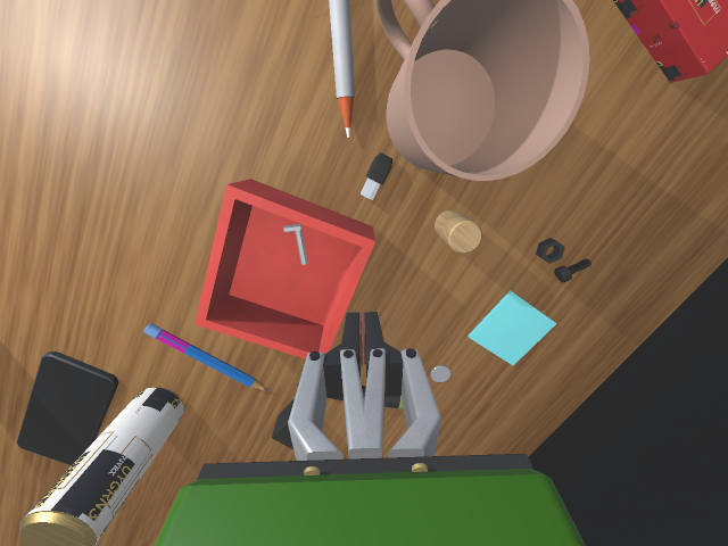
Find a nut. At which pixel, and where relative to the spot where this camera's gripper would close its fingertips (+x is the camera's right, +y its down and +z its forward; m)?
(555,251), offset (0.180, -0.051, 0.113)

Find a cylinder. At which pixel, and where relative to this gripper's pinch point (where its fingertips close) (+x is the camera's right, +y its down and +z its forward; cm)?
(458, 231), offset (7.3, -6.3, 5.9)

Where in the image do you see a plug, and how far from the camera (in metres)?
(377, 175), 0.252 metres

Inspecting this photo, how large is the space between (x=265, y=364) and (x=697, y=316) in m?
1.865

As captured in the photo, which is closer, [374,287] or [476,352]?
[374,287]

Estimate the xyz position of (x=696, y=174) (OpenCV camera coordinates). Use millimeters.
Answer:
(291, -86, 267)

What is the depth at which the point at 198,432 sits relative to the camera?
367 mm

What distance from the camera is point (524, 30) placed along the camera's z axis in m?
0.169

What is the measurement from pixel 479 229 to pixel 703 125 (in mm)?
214

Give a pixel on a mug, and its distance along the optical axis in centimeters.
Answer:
(485,83), 23.6 centimeters

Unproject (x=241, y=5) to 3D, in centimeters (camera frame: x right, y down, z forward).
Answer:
(-8.8, -19.2, 21.9)

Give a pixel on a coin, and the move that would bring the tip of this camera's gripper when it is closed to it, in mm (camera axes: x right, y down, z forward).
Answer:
(440, 373), offset (86, 80, 165)

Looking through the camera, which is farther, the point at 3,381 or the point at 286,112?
the point at 3,381

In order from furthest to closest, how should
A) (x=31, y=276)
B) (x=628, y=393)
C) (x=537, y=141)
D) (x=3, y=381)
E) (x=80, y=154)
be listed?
1. (x=628, y=393)
2. (x=3, y=381)
3. (x=31, y=276)
4. (x=80, y=154)
5. (x=537, y=141)

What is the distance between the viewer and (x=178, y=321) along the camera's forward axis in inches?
12.26

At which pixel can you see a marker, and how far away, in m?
(342, 58), 0.220 m

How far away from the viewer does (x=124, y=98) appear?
23.9 cm

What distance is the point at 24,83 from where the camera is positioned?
234 millimetres

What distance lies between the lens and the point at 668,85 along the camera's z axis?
0.794 feet

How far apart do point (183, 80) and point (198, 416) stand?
344 millimetres

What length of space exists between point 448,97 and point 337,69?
8.8 centimetres

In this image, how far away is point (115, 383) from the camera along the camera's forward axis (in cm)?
33.1

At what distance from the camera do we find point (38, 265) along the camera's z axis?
0.943 feet
